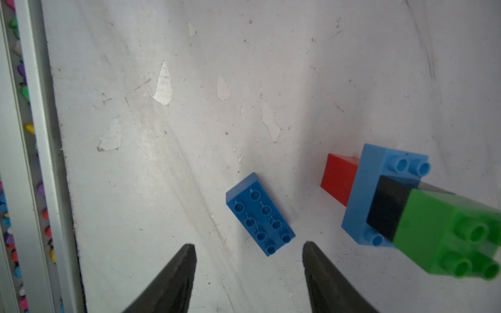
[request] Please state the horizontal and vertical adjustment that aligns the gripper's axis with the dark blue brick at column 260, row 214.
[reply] Right 1.0 cm; down 2.3 cm
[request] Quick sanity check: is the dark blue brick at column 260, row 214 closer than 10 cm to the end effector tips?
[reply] Yes
